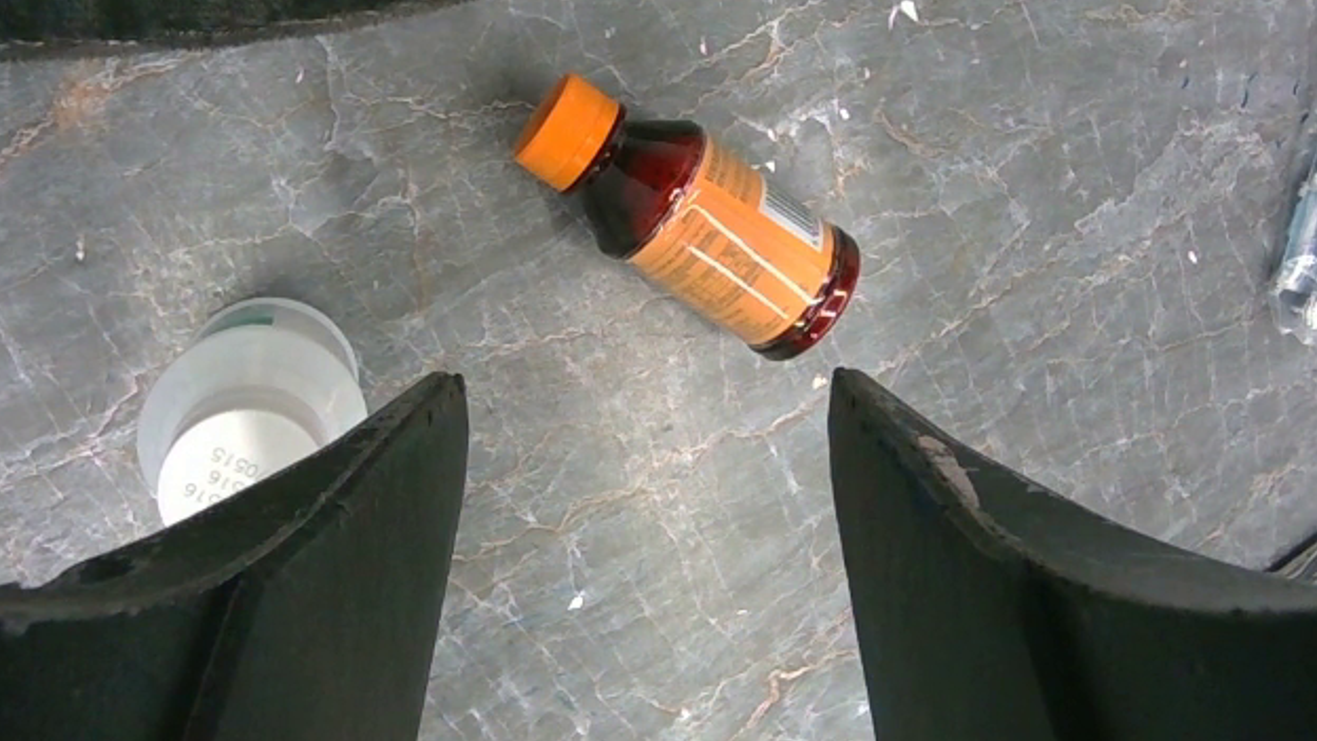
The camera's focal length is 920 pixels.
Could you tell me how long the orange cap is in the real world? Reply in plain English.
around 2.8 centimeters
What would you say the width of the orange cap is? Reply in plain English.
I'd estimate 1.9 centimeters.
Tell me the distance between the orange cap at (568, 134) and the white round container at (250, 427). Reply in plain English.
Approximately 11.1 centimeters.
